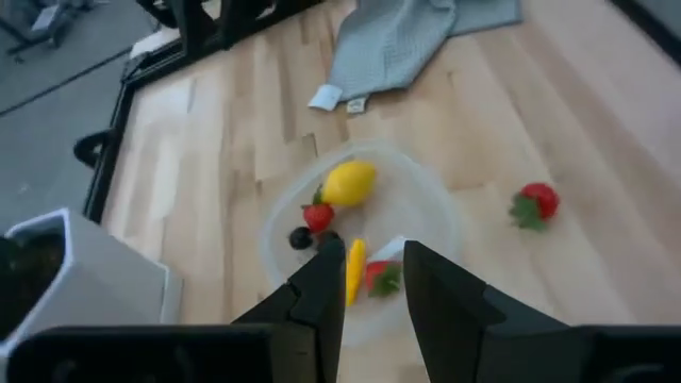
Question: Can you tell how far the point at (411, 189) is from the camera?
Answer: 40.4 centimetres.

Question: Can you tell how far the point at (408, 206) is from the camera?
Answer: 39.2 centimetres.

Question: Can you tell how far the point at (293, 206) is from the camera?
Answer: 43.9 centimetres.

Question: Can you tell how far the point at (311, 40) is from the camera?
Answer: 63.6 centimetres.

Question: Can you tell how far the point at (462, 317) is from the camera?
Answer: 6.4 centimetres.

